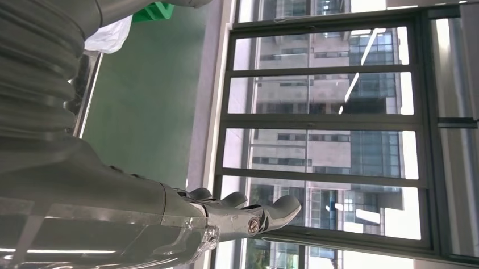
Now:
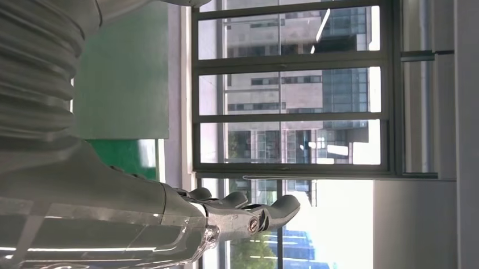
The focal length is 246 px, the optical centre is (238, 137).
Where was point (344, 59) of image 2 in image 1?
[374, 121]
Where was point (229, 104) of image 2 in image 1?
[254, 156]
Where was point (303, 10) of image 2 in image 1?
[332, 73]
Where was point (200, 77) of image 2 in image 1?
[227, 129]
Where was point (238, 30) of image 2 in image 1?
[268, 88]
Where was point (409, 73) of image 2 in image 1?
[447, 140]
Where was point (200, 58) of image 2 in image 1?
[229, 111]
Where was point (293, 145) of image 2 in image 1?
[318, 205]
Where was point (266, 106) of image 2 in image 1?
[291, 162]
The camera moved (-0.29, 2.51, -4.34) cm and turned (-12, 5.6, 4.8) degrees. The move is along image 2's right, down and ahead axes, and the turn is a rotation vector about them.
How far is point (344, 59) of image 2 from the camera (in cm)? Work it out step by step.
Same point in image 1: (374, 121)
Lens distortion: small
With the camera's turn undone = (374, 121) rotated by (12, -5.6, -4.8) degrees = (345, 59)
Disparity in x = 345 - 344 = 1 px, too small to triangulate
Estimated depth ≈ 257.0 cm
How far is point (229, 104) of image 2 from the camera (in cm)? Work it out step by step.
Same point in image 1: (254, 156)
Lens distortion: small
With the camera's turn undone = (254, 156) rotated by (12, -5.6, -4.8) degrees = (229, 104)
Disparity in x = 229 - 229 = 0 px, too small to triangulate
Estimated depth ≈ 275.7 cm
